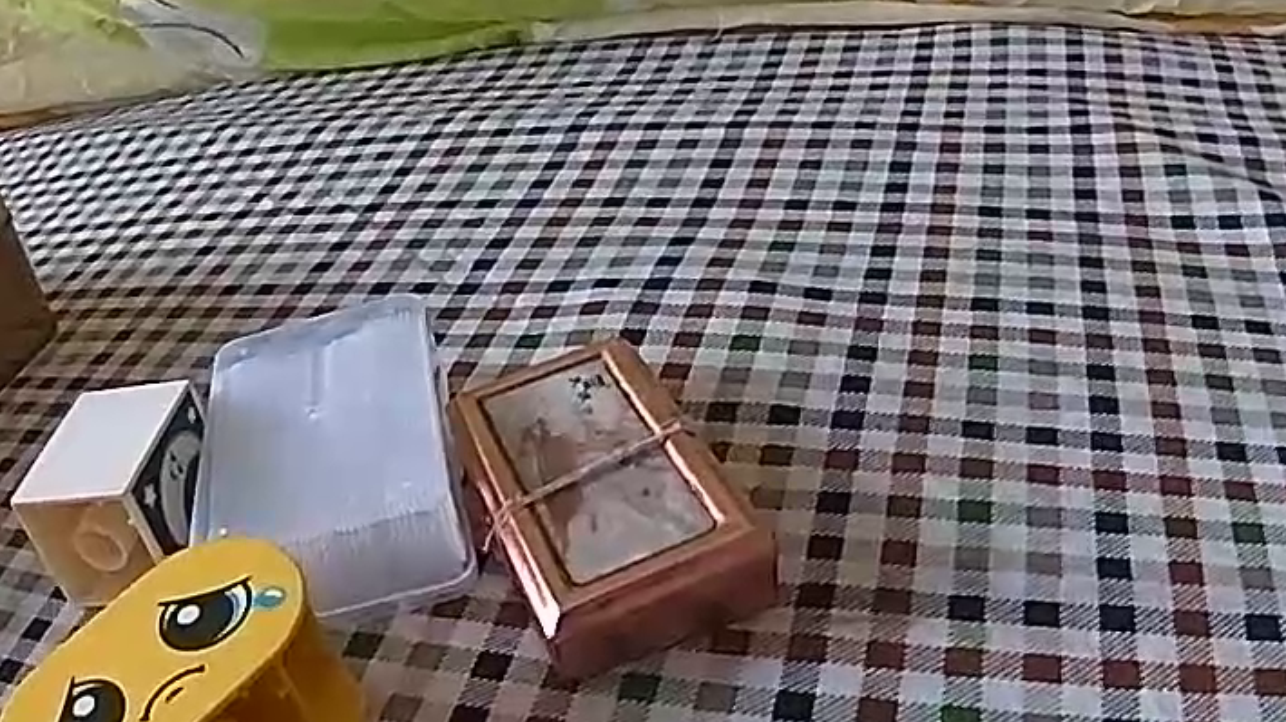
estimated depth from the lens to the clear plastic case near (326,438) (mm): 215
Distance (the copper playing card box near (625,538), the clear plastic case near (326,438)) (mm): 70
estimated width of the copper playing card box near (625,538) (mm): 42
